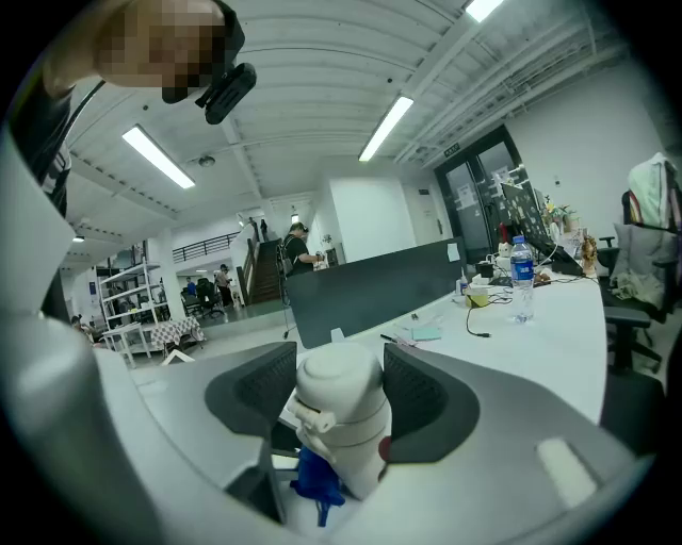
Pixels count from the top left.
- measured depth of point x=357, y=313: 1.7 ft
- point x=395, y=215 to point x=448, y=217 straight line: 4.9 ft
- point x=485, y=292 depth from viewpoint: 1.5 ft
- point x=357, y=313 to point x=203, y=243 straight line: 17.0 ft
